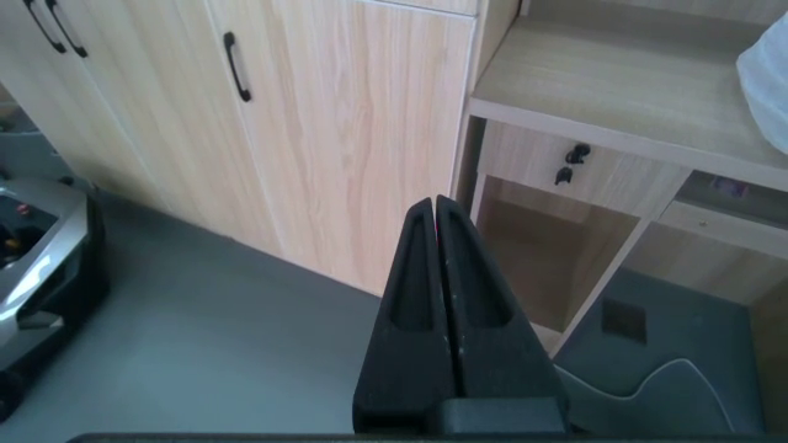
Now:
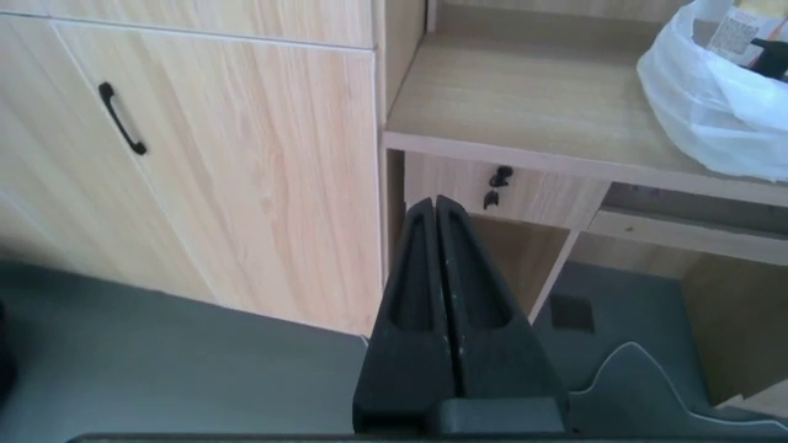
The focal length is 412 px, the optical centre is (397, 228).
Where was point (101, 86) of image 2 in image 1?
[225, 35]
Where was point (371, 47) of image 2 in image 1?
[473, 14]
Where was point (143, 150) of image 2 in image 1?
[248, 98]
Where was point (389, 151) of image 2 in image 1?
[472, 118]
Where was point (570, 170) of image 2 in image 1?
[651, 153]
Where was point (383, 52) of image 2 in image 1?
[483, 21]
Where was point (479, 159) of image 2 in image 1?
[559, 133]
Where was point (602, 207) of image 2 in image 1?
[677, 197]
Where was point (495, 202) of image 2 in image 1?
[567, 180]
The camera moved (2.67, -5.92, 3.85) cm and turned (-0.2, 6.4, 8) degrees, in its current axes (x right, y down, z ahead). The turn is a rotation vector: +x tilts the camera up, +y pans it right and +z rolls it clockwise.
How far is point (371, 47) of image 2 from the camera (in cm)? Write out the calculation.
In image 1: (473, 14)
Lens distortion: small
Corrected for the turn = (473, 14) rotated by (0.2, -6.4, -8) degrees = (396, 9)
Shift in y = 9 - 47 = -38 px
Pixels from centre = 9 - 228 = -219 px
Depth = (focal length * move down - pixels from centre * move ahead) / shift = (412 * (-5.92) - (-219) * 3.85) / (-38) = (-2439.04 - (-843.15)) / (-38) = -1595.89 / (-38) = 42.0 cm
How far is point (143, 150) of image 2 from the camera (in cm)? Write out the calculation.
In image 1: (248, 98)
Lens distortion: small
Corrected for the turn = (248, 98) rotated by (0.2, -6.4, -8) degrees = (175, 116)
Shift in y = 116 - 150 = -34 px
Pixels from centre = 116 - 228 = -112 px
Depth = (focal length * move down - pixels from centre * move ahead) / shift = (412 * (-5.92) - (-112) * 3.85) / (-34) = (-2439.04 - (-431.2)) / (-34) = -2007.84 / (-34) = 59.1 cm
